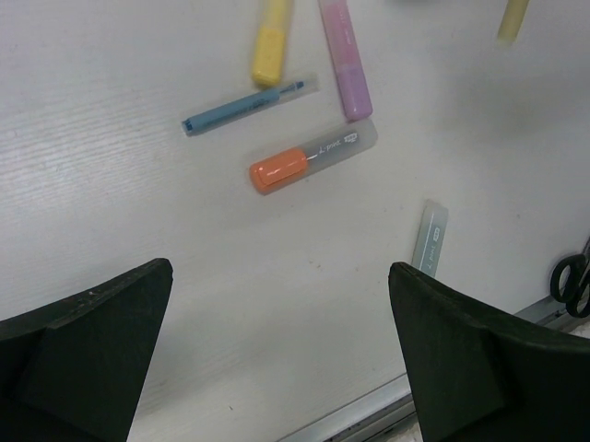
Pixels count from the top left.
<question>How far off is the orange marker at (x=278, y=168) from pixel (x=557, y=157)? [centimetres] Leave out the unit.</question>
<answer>32.0</answer>
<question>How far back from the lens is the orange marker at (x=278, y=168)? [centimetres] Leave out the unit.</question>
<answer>28.0</answer>
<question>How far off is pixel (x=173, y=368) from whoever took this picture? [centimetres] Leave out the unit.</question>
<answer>26.7</answer>
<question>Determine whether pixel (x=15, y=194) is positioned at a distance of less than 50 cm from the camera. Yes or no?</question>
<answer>Yes.</answer>
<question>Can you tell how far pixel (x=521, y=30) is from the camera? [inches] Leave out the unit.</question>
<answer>14.7</answer>
